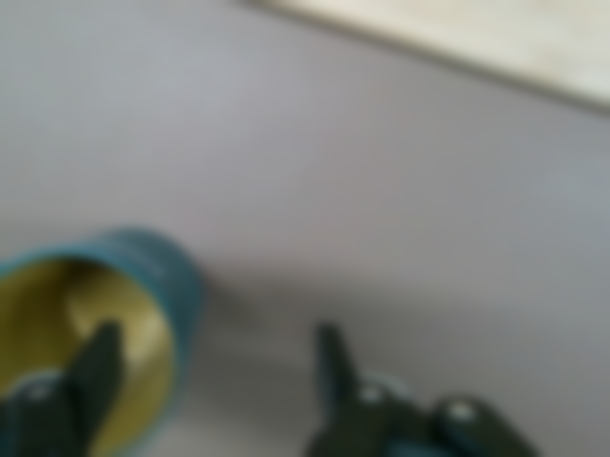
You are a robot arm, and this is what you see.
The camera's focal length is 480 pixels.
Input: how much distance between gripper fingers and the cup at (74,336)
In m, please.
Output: 0.134
